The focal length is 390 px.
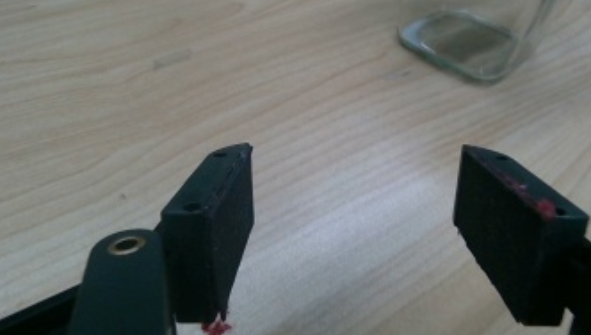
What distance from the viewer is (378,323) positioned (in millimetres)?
127

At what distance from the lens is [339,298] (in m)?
0.133

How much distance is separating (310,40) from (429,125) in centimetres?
9.3

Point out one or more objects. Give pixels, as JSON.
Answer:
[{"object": "jar", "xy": [476, 18]}]

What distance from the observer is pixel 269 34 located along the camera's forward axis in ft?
0.770

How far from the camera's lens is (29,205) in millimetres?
158

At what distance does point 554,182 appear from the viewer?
0.163m

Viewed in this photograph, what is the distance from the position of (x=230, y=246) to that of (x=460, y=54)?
184 mm

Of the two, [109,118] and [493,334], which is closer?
[493,334]

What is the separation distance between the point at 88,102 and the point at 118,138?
33 millimetres

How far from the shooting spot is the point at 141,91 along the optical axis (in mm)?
201

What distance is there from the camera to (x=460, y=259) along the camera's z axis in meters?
0.141

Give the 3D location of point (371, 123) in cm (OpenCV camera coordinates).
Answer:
(3.7, -2.2, 18.7)

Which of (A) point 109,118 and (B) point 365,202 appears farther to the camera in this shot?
(A) point 109,118

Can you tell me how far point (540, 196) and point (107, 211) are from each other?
148 millimetres

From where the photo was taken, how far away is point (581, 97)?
200 millimetres

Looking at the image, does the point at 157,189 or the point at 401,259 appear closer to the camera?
the point at 401,259

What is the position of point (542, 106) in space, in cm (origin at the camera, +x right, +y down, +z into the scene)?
(13.2, -3.3, 19.5)
